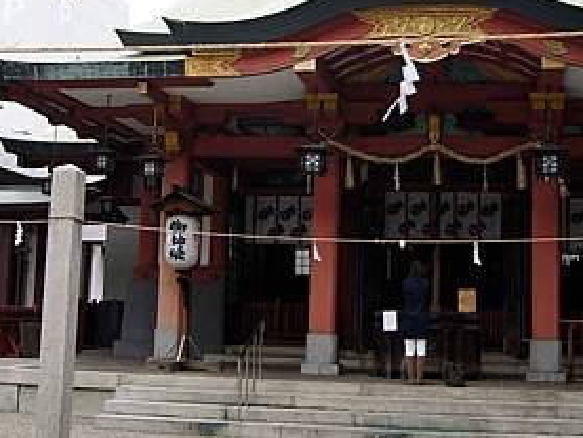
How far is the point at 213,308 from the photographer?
15.1m

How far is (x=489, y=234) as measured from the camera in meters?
14.4

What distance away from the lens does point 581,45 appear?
11.3 m

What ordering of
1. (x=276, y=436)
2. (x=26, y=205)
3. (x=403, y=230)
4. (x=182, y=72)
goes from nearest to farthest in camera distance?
(x=276, y=436)
(x=182, y=72)
(x=403, y=230)
(x=26, y=205)

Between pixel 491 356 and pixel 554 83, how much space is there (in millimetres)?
4100

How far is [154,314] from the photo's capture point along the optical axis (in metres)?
15.5

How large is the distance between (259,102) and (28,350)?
503 cm

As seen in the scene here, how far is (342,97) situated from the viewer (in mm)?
12970

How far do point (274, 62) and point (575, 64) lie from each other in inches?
139

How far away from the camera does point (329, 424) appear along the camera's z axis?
10437 mm

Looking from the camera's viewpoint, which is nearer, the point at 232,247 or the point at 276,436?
the point at 276,436

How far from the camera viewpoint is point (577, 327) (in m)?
14.2

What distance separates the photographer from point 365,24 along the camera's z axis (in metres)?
11.6

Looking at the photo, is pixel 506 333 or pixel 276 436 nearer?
pixel 276 436

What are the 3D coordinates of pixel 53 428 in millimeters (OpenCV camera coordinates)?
(-1718, 1509, 7414)

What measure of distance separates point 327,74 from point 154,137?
8.40 ft

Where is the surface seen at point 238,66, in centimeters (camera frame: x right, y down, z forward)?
(-64, -186, 1217)

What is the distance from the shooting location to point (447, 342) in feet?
38.2

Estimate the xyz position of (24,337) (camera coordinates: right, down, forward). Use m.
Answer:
(-3.86, 1.71, 14.77)

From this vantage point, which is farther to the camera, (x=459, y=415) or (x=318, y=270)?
(x=318, y=270)

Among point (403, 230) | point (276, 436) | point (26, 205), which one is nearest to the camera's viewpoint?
point (276, 436)

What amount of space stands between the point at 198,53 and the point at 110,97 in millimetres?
2055

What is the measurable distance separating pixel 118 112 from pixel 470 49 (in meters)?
5.26
